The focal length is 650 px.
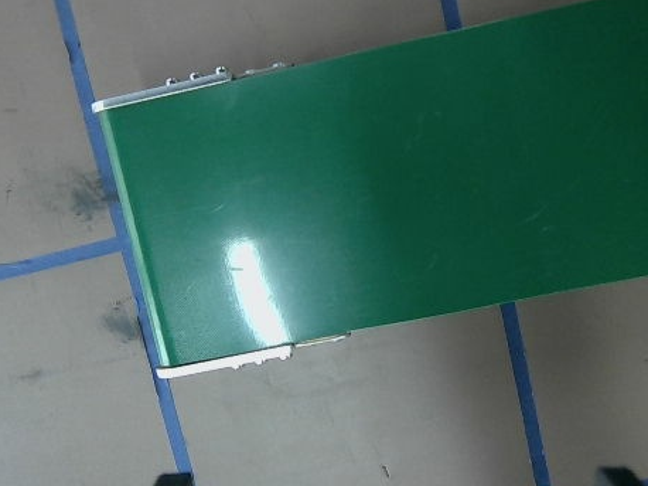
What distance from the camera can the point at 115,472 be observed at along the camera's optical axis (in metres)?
0.469

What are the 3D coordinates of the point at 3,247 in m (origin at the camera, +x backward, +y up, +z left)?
(-0.455, -0.003, 0.220)

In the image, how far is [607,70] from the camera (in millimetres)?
339

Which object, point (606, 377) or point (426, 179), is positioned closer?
point (426, 179)

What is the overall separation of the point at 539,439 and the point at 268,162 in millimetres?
263

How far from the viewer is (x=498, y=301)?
0.356 metres

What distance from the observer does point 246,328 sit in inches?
14.63

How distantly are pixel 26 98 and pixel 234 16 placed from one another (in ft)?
0.492

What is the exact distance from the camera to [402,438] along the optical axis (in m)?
0.447

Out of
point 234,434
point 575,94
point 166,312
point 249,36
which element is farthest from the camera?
point 234,434

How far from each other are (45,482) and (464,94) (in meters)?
0.393

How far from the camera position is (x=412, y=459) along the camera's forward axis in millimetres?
449

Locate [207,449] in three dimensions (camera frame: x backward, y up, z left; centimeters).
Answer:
(-46.0, -14.5, 8.2)

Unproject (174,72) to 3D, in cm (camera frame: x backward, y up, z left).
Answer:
(-43.0, 11.1, 9.7)

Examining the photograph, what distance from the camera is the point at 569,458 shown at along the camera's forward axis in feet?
1.440

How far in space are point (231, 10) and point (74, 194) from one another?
0.529ft

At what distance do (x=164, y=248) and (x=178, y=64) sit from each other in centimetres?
13.3

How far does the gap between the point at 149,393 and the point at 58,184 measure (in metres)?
0.155

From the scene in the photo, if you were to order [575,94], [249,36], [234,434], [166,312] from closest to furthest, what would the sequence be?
[575,94] → [166,312] → [249,36] → [234,434]

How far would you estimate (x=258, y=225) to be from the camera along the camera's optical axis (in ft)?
1.199

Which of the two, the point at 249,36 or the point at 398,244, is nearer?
the point at 398,244

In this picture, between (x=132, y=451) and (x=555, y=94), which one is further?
(x=132, y=451)

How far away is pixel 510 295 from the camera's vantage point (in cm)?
35.5
